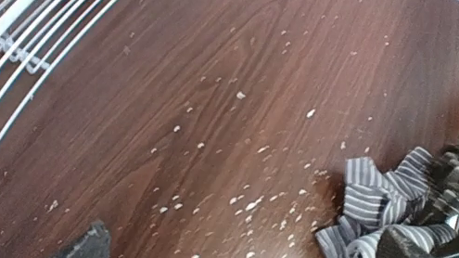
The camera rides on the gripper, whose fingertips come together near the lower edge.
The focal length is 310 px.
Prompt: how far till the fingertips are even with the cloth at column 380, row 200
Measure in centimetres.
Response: 10.9 cm

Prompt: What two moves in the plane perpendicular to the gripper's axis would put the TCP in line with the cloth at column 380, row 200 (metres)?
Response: 0.114 m to the right, 0.095 m down

